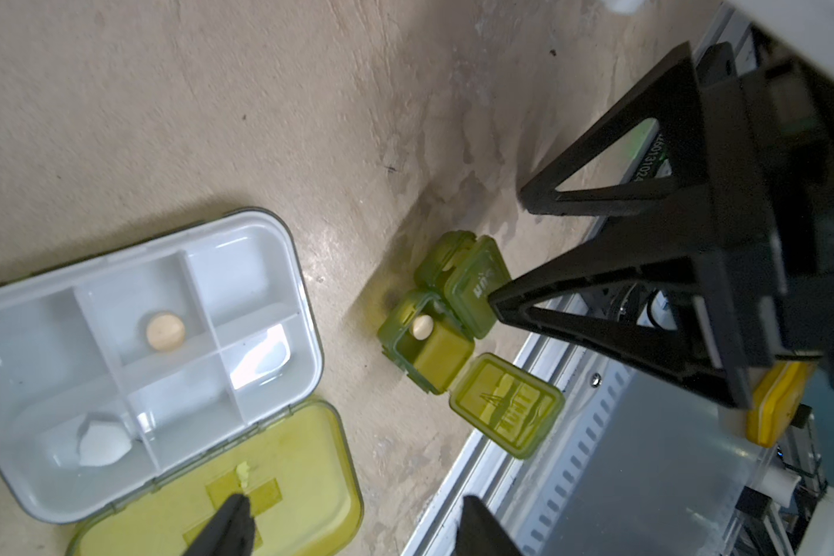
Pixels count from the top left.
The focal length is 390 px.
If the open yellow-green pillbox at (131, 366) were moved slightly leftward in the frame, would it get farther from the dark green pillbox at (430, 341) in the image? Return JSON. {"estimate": "yes"}
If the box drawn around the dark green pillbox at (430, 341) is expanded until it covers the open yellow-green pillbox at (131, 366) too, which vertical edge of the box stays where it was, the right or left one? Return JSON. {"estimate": "right"}
